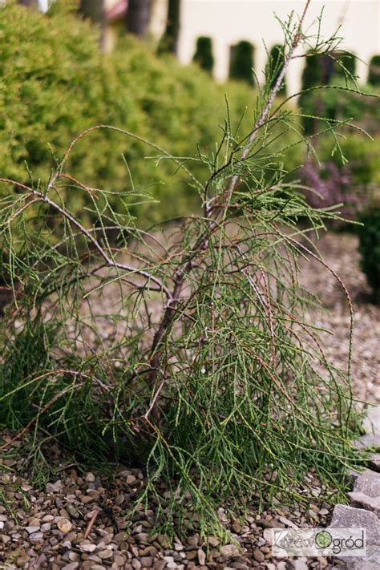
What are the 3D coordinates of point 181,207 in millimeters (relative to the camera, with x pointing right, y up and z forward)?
(-105, 967, 7613)

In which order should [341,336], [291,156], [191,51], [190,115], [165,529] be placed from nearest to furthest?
[165,529], [341,336], [190,115], [291,156], [191,51]

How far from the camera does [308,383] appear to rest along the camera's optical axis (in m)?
2.27

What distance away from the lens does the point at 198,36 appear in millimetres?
16828

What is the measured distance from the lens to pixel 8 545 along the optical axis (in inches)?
76.7

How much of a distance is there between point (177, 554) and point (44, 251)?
122cm

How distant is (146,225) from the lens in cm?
677

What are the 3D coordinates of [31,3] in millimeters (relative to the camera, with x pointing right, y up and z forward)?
(-1627, 2891, 6289)

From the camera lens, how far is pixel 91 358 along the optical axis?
2230 mm

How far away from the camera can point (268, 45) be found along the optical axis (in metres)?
16.8

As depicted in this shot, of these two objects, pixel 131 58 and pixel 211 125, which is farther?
pixel 211 125

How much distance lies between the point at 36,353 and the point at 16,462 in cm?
47

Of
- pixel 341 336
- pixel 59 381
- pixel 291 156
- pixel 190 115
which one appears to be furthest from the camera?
pixel 291 156

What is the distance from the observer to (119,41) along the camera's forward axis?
684 centimetres

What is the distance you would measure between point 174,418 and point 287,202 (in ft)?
2.89

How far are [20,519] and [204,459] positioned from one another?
0.66m

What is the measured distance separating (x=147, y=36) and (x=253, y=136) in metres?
6.53

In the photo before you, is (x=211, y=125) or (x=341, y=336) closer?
(x=341, y=336)

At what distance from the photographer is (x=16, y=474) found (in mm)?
2305

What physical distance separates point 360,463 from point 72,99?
326 cm

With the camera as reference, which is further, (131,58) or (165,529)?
(131,58)

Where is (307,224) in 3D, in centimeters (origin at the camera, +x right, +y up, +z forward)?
(164, 85, 854)

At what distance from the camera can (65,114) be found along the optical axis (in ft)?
14.1
